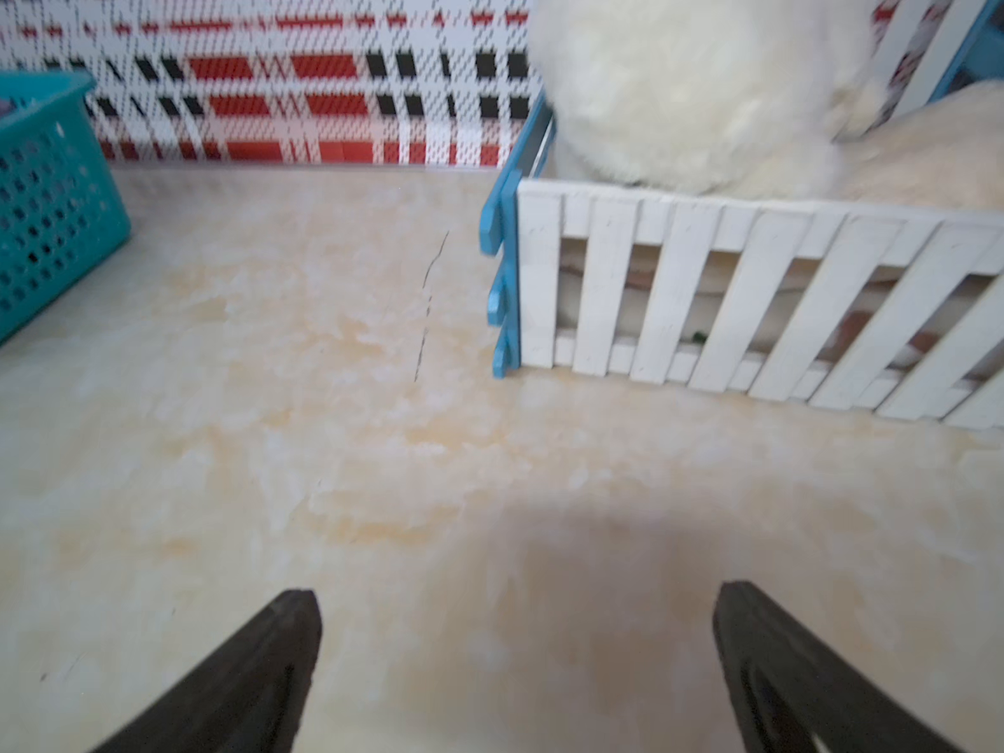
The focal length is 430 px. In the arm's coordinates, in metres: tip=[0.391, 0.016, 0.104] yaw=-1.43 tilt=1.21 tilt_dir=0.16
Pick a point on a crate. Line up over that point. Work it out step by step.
Crate: at (13, 218)
Where the gripper would land: (523, 696)
Error right in the picture ≈ -0.344 m
Error up in the picture ≈ 0.243 m
Picture right, in the arm's axes = (cos(yaw), sin(yaw)) = (cos(-1.43), sin(-1.43)) = (0.140, -0.990)
Picture up, in the arm's axes = (-sin(yaw), cos(yaw)) = (0.990, 0.140)
Move = error right · picture right + error up · picture up = -0.344 · (0.140, -0.990) + 0.243 · (0.990, 0.140) = (0.192, 0.375) m
New position = tip + move = (0.391, 0.016) + (0.192, 0.375) = (0.583, 0.391) m
Length of the move = √(0.192² + 0.375²) = 0.421 m
Lined up before moving (within 0.02 m)? 0.421 ≥ 0.02, so no
